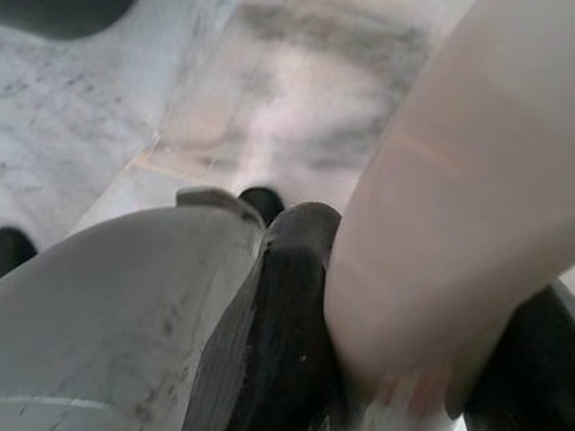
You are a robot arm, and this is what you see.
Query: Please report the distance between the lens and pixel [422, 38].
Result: Estimated at 59.8 cm.
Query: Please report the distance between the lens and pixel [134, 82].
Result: Estimated at 62.7 cm.
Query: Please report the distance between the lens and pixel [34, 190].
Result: Estimated at 65.3 cm.
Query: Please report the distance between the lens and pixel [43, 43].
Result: Estimated at 62.6 cm.
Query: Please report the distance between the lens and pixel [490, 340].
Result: Estimated at 6.8 cm.
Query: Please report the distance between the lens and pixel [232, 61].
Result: Estimated at 61.6 cm.
